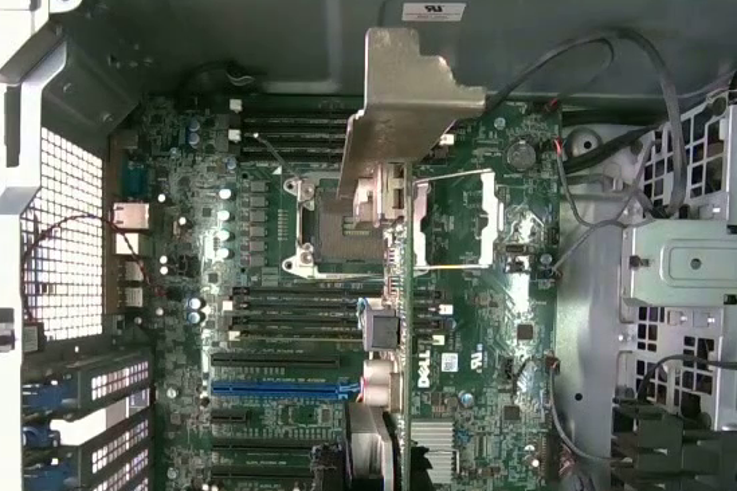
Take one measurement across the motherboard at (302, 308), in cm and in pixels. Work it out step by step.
Actual span ~ 30.0 cm
Endpoints: (126, 311), (555, 305)
Span in pixels = sqrt((555 - 126)**2 + (311 - 305)**2) = 429 px
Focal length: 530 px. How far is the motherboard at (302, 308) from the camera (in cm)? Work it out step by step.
Distance = focal length * actual span / span in pixels = 530 * 30.0 / 429 = 37.1 cm
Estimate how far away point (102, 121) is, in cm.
30.7
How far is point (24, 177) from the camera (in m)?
0.240
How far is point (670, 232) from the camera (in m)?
0.292
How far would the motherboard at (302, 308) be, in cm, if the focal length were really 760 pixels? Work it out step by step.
Distance = focal length * actual span / span in pixels = 760 * 30.0 / 429 = 53.1 cm
